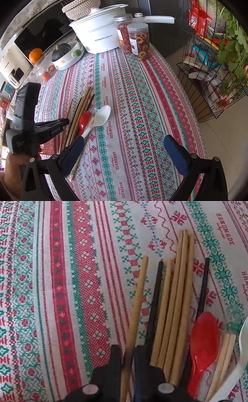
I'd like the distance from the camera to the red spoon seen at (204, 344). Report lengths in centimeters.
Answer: ~13.8 cm
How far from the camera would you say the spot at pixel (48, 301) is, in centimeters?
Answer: ~16.0 cm
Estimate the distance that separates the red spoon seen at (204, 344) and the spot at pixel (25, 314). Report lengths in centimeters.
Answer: ~15.2 cm
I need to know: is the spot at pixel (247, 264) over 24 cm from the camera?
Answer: Nope
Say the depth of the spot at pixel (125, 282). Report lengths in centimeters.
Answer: ~16.3 cm
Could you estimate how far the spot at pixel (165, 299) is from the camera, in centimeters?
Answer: ~15.6 cm
